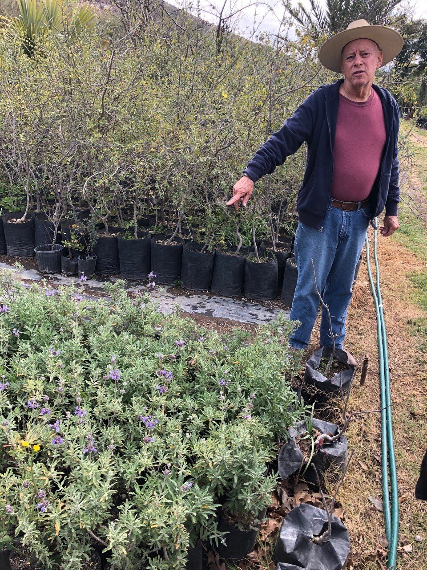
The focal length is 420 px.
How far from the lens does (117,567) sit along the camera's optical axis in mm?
1427

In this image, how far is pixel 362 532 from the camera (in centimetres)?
200

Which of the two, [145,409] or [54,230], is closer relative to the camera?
[145,409]

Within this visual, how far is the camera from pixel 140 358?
6.61 ft

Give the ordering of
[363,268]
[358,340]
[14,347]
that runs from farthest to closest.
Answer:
1. [363,268]
2. [358,340]
3. [14,347]

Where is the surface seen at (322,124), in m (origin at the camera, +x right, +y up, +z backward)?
(0.63, 0.93, -2.46)

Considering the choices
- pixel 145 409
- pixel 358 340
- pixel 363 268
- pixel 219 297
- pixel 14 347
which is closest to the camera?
pixel 145 409

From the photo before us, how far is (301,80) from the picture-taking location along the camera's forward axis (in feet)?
15.8

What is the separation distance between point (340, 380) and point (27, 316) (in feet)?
5.69

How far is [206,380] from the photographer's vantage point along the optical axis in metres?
2.04

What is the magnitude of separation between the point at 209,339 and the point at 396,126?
5.47 ft

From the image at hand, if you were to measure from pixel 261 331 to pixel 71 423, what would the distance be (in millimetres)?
1141

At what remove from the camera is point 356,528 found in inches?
79.2

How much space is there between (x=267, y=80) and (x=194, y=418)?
401 cm

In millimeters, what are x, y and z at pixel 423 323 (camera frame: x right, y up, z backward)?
(2024, -375, -4078)

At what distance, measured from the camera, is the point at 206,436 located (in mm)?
1859

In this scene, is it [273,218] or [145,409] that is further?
[273,218]

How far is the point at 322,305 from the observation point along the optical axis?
3260mm

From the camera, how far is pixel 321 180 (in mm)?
2479

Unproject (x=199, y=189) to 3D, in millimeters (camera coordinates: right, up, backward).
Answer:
(-154, 1056, -4664)

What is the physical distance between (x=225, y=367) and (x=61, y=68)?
3903 millimetres

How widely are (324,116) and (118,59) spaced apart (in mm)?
3793

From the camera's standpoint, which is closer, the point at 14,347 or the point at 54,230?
the point at 14,347
